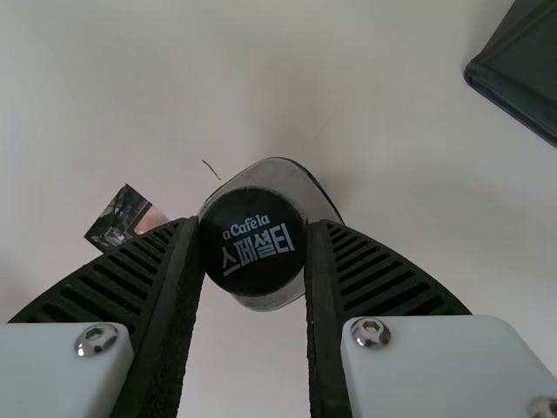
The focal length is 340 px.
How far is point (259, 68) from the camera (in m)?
0.28
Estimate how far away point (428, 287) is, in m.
0.08
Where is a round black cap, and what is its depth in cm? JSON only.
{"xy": [252, 230], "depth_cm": 11.1}
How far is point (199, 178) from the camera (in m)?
0.28
